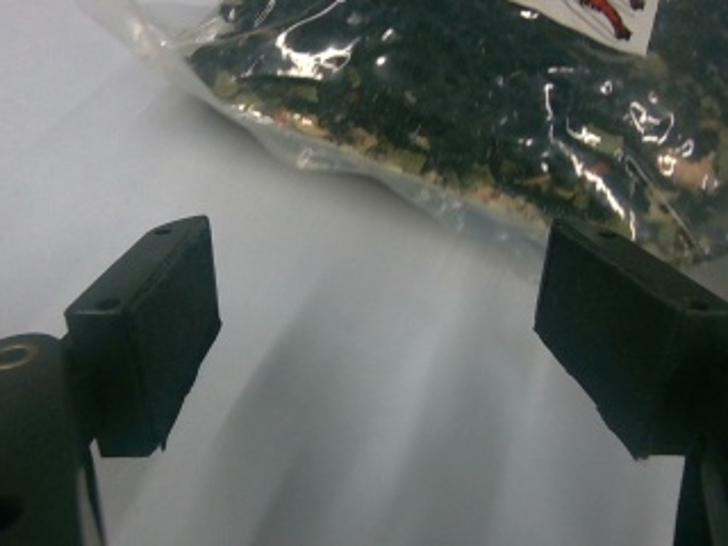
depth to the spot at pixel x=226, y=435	4.3 inches
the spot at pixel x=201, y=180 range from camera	5.7 inches
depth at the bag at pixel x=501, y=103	5.2 inches
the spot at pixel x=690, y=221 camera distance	4.9 inches
